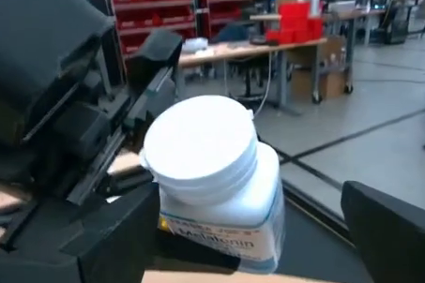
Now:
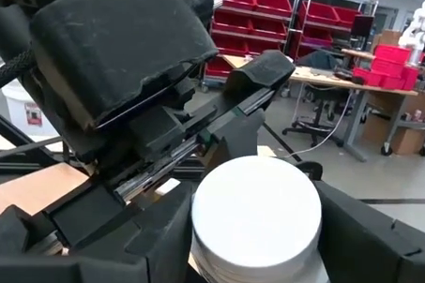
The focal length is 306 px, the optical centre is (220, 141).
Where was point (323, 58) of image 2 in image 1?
[235, 30]
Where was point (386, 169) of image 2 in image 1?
[320, 116]
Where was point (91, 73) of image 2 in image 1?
moved
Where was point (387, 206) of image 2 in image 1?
[331, 148]
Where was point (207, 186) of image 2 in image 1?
moved
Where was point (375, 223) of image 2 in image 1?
on the gripper
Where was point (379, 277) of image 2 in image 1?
on the gripper
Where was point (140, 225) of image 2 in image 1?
on the gripper
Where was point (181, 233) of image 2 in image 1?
on the gripper
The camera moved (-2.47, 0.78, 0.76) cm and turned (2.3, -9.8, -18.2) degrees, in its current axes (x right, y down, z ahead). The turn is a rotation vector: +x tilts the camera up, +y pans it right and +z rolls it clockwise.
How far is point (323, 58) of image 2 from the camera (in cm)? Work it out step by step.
In image 1: (235, 30)
Lens distortion: small
Corrected for the turn = (235, 30) rotated by (-2.3, 9.8, 18.2) degrees = (320, 59)
Disparity in x = 320 − 323 = -3 px, too small to triangulate
Depth by eye ≈ 293.7 cm
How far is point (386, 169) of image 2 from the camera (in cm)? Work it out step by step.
In image 1: (320, 116)
Lens distortion: small
Corrected for the turn = (320, 116) rotated by (-2.3, 9.8, 18.2) degrees = (382, 170)
Disparity in x = 382 − 386 = -4 px, too small to triangulate
Depth by eye ≈ 284.1 cm
